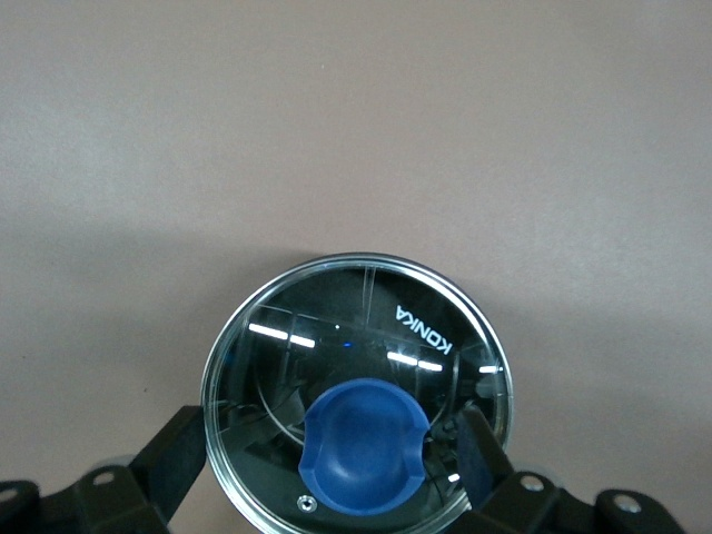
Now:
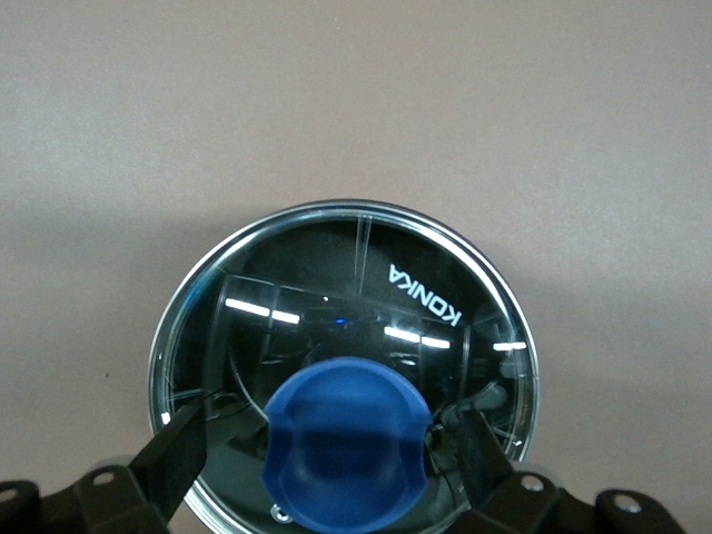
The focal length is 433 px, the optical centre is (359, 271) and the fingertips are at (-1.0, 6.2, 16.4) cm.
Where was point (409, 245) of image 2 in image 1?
[412, 290]
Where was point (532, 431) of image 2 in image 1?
[507, 438]
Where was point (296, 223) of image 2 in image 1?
[323, 270]
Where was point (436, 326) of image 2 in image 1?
[431, 352]
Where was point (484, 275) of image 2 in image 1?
[470, 314]
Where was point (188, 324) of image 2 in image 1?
[233, 349]
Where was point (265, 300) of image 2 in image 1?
[285, 327]
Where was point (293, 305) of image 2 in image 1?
[308, 331]
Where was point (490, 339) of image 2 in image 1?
[474, 365]
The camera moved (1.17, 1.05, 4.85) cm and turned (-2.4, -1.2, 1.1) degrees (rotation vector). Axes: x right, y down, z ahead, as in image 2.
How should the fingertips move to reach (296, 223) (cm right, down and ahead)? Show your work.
Match in image 1: (323, 270)
Lens distortion: small
With the camera's turn undone = (323, 270) rotated by (2.4, 1.2, -1.1) degrees = (332, 252)
Shift in x = 332 − 296 = 36 px
Pixels from centre = 332 − 359 = -27 px
Depth = (focal length × move right − pixels from centre × move ahead) / shift = (433 × 1.17 − (-27) × 4.85) / 36 = (506.61 − (-130.95)) / 36 = 637.56 / 36 = 17.7 cm
Right of the camera = (x − centre x) × depth / focal length = (296 − 359) × 17.7 / 433 = -2.6 cm
Down from the camera = (y − centre y) × depth / focal length = (223 − 271) × 17.7 / 433 = -2.0 cm
From the fingertips = (right, down, depth) − fingertips = (-2.6, -2.0, 17.7) − (-1.0, 6.2, 16.4) = (-1.6, -8.2, 1.3) cm
Between the fingers? no
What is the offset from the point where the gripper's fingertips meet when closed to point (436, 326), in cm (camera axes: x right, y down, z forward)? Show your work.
Match in image 1: (431, 352)
Lens distortion: small
With the camera's turn undone = (431, 352) rotated by (2.4, 1.2, -1.1) degrees = (441, 332)
Shift in y = 332 − 326 = 6 px, too small to triangulate
Depth ≈ 18.6 cm
Right of the camera = (x − centre x) × depth / focal length = (436 − 359) × 18.6 / 433 = 3.3 cm
Down from the camera = (y − centre y) × depth / focal length = (326 − 271) × 18.6 / 433 = 2.4 cm
From the fingertips = (right, down, depth) − fingertips = (3.3, 2.4, 18.6) − (-1.0, 6.2, 16.4) = (4.3, -3.8, 2.2) cm
Between the fingers? no
